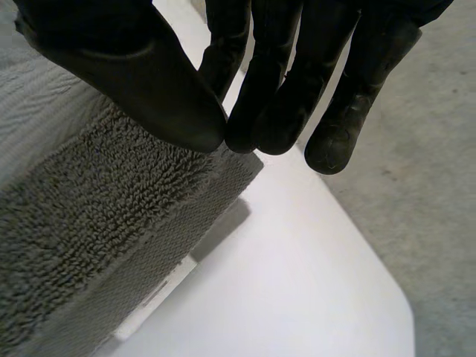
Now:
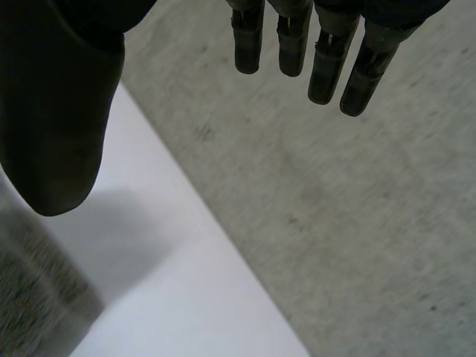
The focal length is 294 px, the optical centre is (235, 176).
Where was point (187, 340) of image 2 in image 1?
[298, 245]
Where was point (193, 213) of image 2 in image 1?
[298, 166]
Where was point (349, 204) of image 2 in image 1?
[445, 156]
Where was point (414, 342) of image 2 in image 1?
out of view
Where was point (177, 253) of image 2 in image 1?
[288, 191]
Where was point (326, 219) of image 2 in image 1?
[420, 170]
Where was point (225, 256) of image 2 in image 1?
[325, 200]
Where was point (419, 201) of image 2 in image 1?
out of view
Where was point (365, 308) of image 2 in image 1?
[460, 252]
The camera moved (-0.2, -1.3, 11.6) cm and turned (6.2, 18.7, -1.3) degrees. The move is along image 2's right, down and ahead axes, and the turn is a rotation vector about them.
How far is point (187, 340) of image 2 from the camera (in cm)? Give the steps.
Match in image 1: (298, 245)
Lens distortion: small
Corrected for the turn = (298, 245) rotated by (-6.2, -18.7, 1.3) degrees = (199, 279)
Disparity in y = 279 − 340 = -61 px
Pixels from centre = 279 − 176 = 103 px
Depth = (focal length × move down − pixels from centre × move ahead) ÷ disparity = (294 × (-1.3) − 103 × 11.6) ÷ (-61) = (-382.2 − 1194.8) ÷ (-61) = -1577 ÷ (-61) = 25.9 cm
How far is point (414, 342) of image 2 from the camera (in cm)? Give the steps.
Match in image 1: out of view, so can't triangulate
Estimated depth ≈ 45.6 cm
